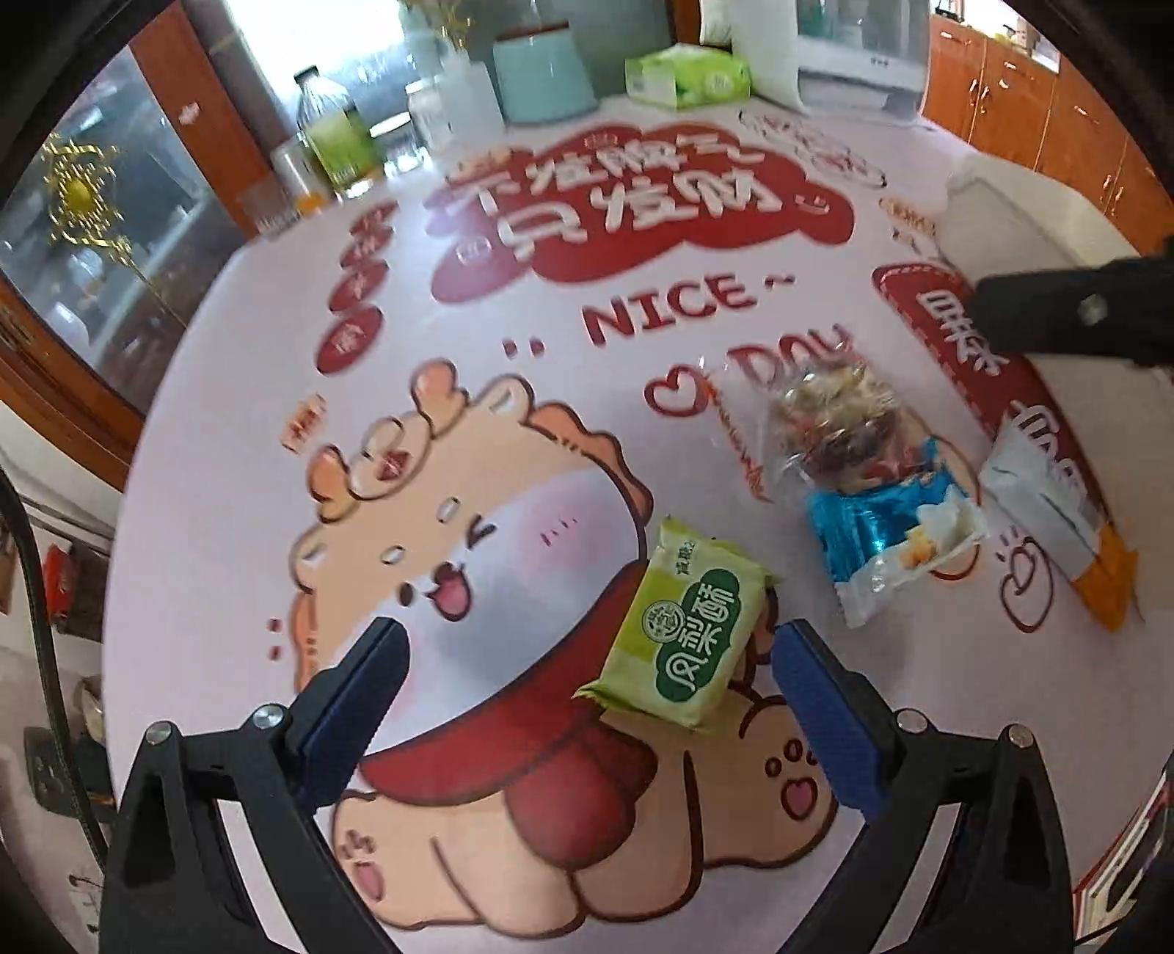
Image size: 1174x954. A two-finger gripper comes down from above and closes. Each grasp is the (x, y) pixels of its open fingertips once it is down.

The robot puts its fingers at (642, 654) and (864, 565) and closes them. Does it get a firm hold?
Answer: No

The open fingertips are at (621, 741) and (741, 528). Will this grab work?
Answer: Yes

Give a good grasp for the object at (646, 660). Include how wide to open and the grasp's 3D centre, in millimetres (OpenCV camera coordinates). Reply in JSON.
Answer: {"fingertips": [[605, 593], [768, 664]], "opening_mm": 63, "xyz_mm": [35, 45, 147]}

